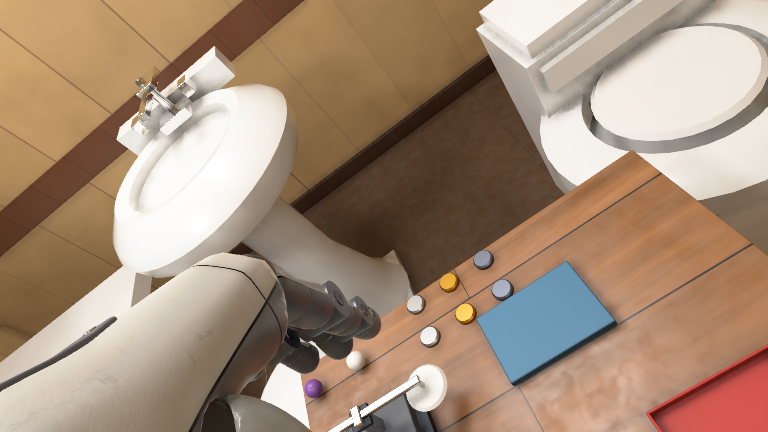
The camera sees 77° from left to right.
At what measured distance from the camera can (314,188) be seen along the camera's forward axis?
2378 millimetres

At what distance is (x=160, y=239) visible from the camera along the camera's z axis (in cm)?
110.5

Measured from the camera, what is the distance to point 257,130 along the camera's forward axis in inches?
45.22

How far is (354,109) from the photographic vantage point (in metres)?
2.195

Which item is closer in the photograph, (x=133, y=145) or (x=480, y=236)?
(x=133, y=145)

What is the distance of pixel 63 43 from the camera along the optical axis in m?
1.714

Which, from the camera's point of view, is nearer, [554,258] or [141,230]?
[554,258]

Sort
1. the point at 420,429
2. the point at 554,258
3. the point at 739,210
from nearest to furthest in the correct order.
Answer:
the point at 420,429, the point at 554,258, the point at 739,210

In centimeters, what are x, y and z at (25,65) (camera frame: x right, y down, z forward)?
(-127.9, -53.7, 172.3)

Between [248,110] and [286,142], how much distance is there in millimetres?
127

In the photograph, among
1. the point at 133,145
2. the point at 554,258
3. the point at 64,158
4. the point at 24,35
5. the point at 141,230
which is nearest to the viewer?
the point at 554,258

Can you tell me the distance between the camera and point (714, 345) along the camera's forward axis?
0.490 m

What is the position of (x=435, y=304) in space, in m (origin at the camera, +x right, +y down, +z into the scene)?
(0.075, 0.129, 0.705)

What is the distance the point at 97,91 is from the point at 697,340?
204.5 cm

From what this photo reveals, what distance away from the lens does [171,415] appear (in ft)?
0.260

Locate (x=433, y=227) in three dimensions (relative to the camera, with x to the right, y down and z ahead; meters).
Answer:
(0.196, 0.045, 1.909)

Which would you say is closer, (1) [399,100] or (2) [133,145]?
(2) [133,145]

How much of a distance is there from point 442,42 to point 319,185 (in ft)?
2.874

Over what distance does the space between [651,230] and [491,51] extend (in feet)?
2.103

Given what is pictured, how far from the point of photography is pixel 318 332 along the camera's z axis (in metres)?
0.179

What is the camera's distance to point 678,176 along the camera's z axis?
78.4 centimetres

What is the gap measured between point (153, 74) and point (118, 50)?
2.022 ft
